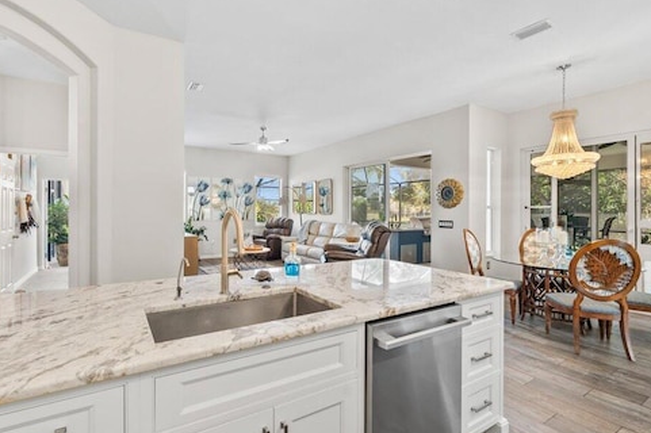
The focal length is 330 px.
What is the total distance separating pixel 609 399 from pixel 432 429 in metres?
1.67

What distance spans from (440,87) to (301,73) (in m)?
1.78

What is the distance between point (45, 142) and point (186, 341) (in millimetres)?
4221

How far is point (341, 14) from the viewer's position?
259 centimetres

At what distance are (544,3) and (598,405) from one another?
111 inches

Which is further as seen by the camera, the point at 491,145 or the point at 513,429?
the point at 491,145

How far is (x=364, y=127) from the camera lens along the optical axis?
6334mm

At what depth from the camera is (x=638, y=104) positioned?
447 cm

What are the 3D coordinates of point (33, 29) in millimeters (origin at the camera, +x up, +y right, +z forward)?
(1184, -1852, 1899)

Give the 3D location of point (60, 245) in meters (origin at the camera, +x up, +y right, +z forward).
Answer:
(-0.68, -6.24, 7.16)

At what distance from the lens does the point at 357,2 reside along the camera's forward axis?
244 cm

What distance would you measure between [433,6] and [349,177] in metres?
5.07

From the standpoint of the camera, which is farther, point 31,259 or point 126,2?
point 31,259

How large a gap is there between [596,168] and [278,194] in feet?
22.0

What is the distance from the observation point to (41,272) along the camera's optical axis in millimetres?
6155

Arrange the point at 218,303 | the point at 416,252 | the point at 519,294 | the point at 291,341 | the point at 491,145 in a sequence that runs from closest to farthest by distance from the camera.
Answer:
the point at 291,341 < the point at 218,303 < the point at 519,294 < the point at 491,145 < the point at 416,252

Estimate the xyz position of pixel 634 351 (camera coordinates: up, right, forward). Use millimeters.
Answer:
(-1192, 2698, 3267)

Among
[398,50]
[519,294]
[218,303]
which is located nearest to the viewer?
[218,303]

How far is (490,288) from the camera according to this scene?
6.13 feet

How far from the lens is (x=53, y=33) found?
6.63 feet

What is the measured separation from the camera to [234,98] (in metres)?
4.42

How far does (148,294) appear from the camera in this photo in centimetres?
154

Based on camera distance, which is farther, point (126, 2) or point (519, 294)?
point (519, 294)
